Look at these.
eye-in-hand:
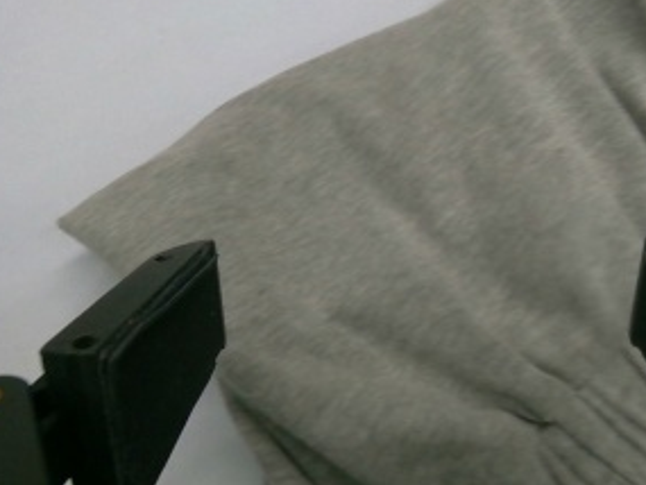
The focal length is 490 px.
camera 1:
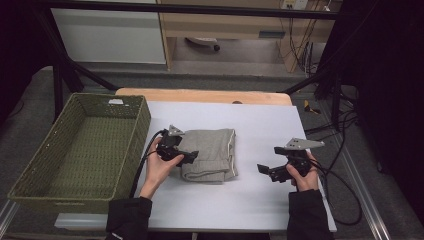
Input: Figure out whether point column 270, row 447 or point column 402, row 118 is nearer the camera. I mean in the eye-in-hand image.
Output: point column 270, row 447
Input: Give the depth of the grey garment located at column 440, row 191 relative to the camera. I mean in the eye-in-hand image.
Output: ~6.0 inches
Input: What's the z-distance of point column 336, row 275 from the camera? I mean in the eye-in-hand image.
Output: ~5.7 inches
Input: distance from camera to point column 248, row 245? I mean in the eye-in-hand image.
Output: ~5.9 inches
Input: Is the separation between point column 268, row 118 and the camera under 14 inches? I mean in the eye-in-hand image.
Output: yes
